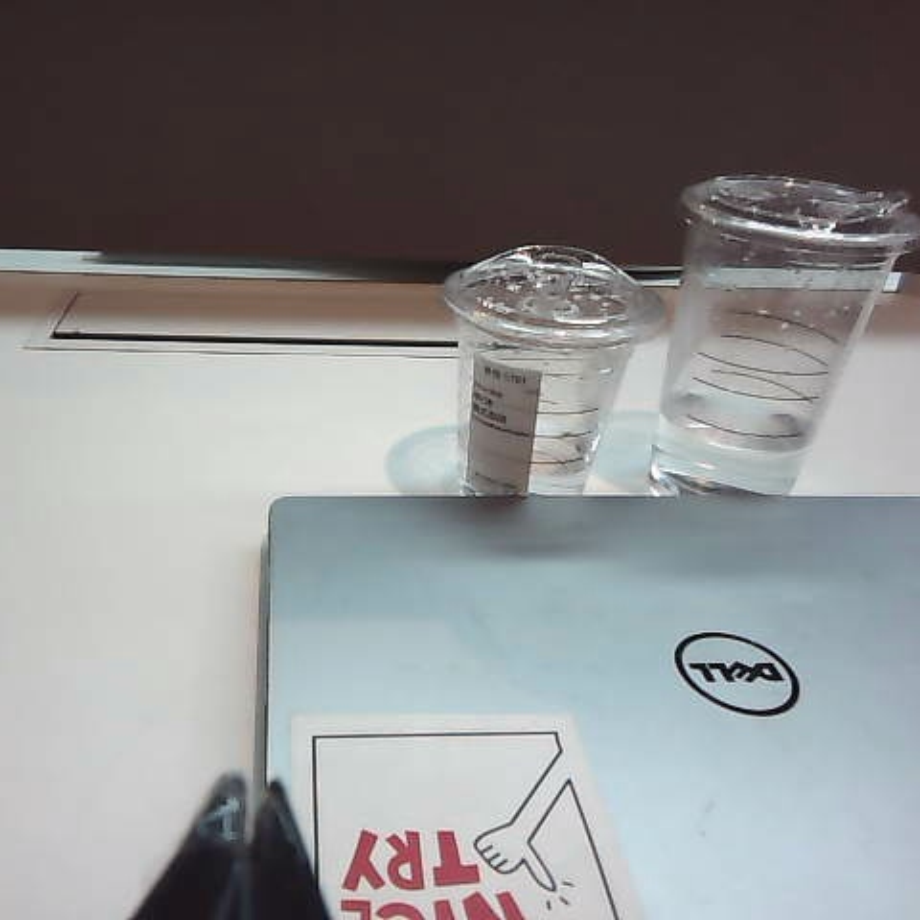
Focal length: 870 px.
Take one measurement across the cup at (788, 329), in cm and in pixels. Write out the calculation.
Physical size ≈ 14.2 cm
Opposite edges: (770, 493), (805, 181)
Size in pixels = √((805 − 770)² + (493 − 181)²) = 314 px
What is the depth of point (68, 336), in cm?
59.2
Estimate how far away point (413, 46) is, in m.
0.608
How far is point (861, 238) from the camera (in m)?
0.346
